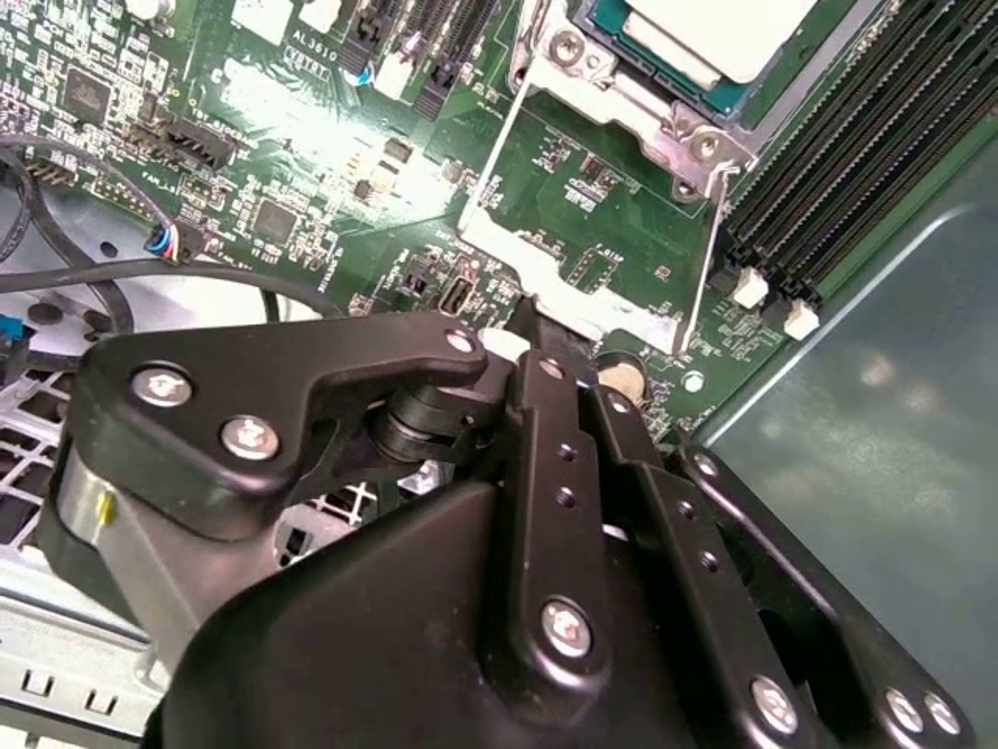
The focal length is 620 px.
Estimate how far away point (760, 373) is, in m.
0.214
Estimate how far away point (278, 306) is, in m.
0.213
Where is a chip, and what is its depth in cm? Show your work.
Pixel: (275, 222)
Opposite edges: (258, 215), (292, 232)
Size in pixels = sqrt((292 - 258)^2 + (232 - 215)^2) = 38 px
Actual size ≈ 1.1 cm
Distance from the camera = focal length * actual size / size in pixels = 620 * 1.1 / 38 = 17.9 cm
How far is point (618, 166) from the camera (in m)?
0.177
